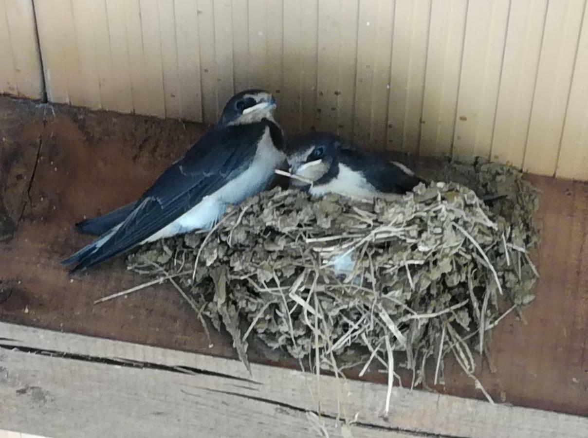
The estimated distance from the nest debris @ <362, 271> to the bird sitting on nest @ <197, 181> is 9.8 cm.
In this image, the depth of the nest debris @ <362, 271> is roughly 48.4 cm.
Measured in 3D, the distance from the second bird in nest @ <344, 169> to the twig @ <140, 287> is 12.2 cm.
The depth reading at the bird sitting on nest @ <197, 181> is 51.8 cm.
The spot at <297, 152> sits 53.8 cm from the camera.
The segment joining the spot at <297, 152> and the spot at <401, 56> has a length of 7.3 cm.
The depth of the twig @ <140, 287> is 50.2 cm.
